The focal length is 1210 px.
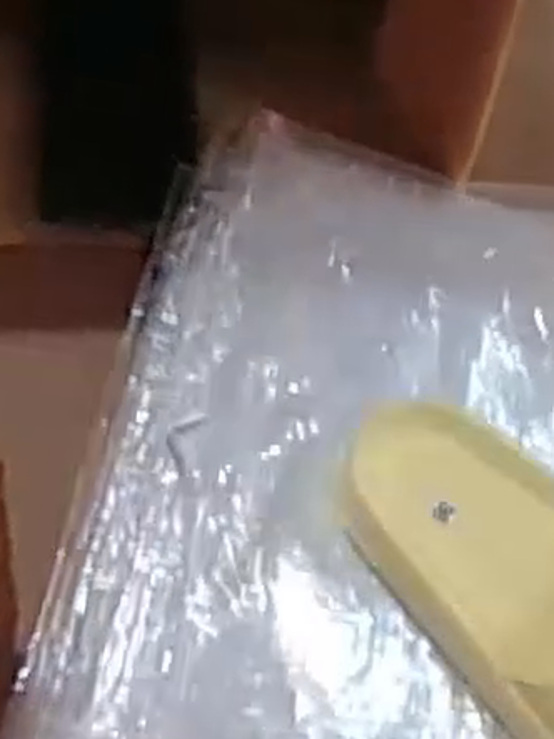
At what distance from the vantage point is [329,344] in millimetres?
534

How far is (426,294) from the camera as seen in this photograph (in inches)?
21.62

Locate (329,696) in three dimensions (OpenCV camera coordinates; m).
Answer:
(0.020, 0.121, 0.467)

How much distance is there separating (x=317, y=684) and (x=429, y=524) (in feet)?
0.245

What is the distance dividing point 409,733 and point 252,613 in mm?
73

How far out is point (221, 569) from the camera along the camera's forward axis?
1.566 ft

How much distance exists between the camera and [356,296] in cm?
54.4

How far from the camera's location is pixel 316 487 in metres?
0.502

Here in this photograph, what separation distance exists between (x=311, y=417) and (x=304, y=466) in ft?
0.074

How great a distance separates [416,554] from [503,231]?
16.4 cm

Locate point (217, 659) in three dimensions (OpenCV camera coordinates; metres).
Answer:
(-0.021, 0.106, 0.464)

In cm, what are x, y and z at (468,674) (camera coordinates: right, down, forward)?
(7.3, 11.4, 46.8)

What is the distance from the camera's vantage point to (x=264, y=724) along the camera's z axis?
1.508 feet

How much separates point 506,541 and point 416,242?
14.7cm

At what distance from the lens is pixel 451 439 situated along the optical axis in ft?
1.642

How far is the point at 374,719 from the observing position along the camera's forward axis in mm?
464

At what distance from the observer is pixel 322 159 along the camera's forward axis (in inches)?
22.05

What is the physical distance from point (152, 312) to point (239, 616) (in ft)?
0.438
